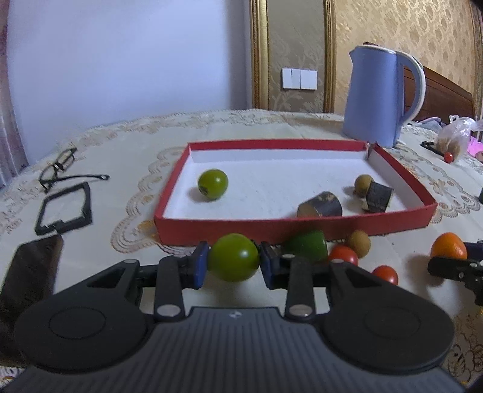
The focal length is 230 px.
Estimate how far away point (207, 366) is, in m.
0.041
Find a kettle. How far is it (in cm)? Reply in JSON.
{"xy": [374, 116], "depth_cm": 40.6}
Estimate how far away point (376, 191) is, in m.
0.216
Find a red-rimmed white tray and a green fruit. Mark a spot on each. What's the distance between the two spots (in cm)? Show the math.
Red-rimmed white tray: pixel (272, 175), depth ≈ 30.9 cm
Green fruit: pixel (234, 261), depth ≈ 12.5 cm
Difference in the image plane ≈ 8.1 cm
Depth difference = 30.9 - 12.5 = 18.4 cm
Distance = sqrt(difference in the image plane^2 + depth difference^2) = sqrt(8.1^2 + 18.4^2) = 20.1 cm
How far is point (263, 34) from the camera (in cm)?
73.5
